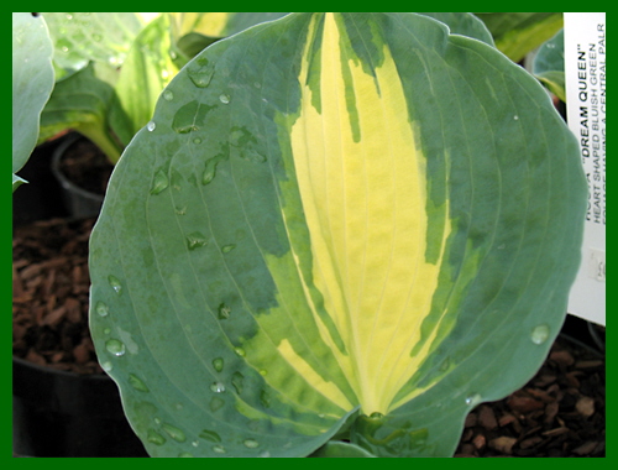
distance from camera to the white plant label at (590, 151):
36 cm
